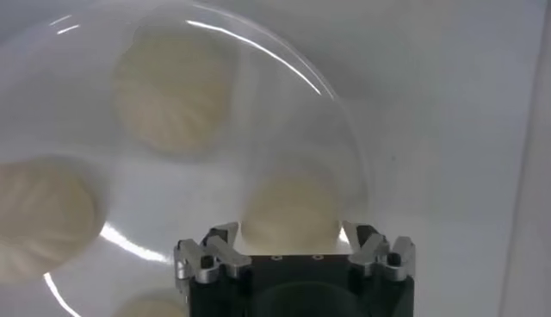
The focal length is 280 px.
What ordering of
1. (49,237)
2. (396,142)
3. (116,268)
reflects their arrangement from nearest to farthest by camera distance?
(49,237) < (116,268) < (396,142)

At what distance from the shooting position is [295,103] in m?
0.23

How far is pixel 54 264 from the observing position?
19.6 centimetres

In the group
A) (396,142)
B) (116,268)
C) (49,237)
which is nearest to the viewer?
(49,237)

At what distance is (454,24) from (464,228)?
196 mm

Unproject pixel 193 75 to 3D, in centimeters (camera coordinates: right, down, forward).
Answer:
(-6.3, -6.6, 21.2)

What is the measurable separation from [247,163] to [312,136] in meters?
0.06

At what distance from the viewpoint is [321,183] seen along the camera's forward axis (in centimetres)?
24.7

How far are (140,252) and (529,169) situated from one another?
373 millimetres

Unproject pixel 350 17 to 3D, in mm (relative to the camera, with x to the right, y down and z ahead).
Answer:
(64, -127, 245)

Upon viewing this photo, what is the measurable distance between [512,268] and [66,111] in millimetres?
428

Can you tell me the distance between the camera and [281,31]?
23.6cm

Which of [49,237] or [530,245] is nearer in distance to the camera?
[49,237]

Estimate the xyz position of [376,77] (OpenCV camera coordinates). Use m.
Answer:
(0.088, -0.077, 0.253)

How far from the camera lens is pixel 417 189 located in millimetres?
267

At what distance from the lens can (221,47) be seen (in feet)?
0.71

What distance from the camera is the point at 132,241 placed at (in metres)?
0.22

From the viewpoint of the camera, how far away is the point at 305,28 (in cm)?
23.9

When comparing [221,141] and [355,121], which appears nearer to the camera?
[221,141]

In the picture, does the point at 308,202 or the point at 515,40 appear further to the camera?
the point at 515,40

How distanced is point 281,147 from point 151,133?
0.10 meters

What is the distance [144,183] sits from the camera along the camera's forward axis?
0.721ft

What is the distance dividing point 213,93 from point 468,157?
247mm
